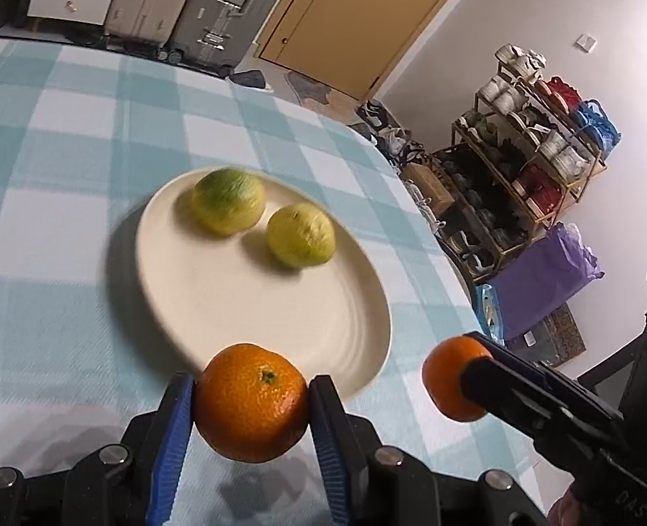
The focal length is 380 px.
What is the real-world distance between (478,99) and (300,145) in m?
1.805

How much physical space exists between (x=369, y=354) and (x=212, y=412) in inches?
8.62

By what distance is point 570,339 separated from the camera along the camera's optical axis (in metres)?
1.597

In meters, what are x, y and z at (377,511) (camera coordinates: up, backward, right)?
(-0.049, -0.064, 0.013)

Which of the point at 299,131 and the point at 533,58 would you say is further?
the point at 533,58

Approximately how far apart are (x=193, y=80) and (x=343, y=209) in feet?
0.929

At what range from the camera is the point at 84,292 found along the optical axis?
207 millimetres

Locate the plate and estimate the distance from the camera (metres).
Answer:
(341, 332), 0.322 metres

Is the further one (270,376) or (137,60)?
(137,60)

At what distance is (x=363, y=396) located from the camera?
0.301 m

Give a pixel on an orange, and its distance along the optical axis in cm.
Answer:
[253,411], 10.3 cm

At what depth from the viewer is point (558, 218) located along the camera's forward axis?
168.3 centimetres

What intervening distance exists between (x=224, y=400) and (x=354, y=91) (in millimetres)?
3064

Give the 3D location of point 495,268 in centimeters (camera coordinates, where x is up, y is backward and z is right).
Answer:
(-1.6, -180.4, 89.8)

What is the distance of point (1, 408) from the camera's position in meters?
0.134

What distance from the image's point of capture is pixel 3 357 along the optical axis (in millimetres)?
149

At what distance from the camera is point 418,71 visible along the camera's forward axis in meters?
2.619

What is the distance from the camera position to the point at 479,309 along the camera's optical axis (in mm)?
969

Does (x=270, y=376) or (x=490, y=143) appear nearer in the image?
(x=270, y=376)
